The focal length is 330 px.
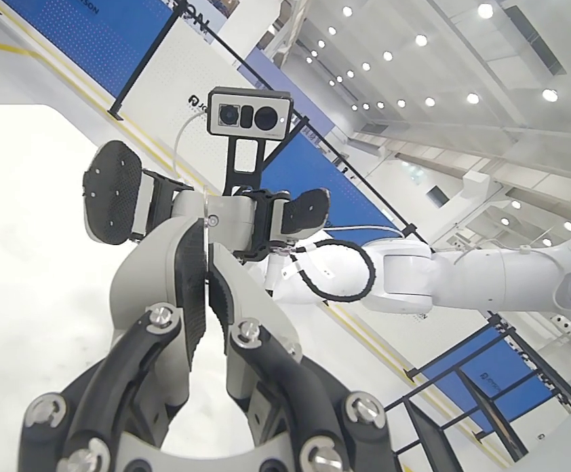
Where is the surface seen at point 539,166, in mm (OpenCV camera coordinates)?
(3966, -1081, 5816)

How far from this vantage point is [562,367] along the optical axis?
15.498ft

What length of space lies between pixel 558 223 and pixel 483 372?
3192 mm

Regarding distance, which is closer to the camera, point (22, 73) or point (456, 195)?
point (22, 73)

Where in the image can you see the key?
[207,219]

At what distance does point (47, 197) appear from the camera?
16.39 inches

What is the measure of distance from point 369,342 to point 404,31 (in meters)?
4.850

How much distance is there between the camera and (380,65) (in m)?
6.781

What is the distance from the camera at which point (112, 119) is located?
292.4 centimetres

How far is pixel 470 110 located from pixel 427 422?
5763mm

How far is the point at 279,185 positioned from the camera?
3.412m

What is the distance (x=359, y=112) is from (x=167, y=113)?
517.2cm

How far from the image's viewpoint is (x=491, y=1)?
427.8 cm

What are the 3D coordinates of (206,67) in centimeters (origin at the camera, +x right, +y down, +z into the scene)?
(-72.4, -157.2, 297.9)

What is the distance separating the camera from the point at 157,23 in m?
2.796

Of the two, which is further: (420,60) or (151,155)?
(420,60)

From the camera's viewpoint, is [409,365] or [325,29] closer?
[409,365]

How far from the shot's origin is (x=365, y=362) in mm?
3723
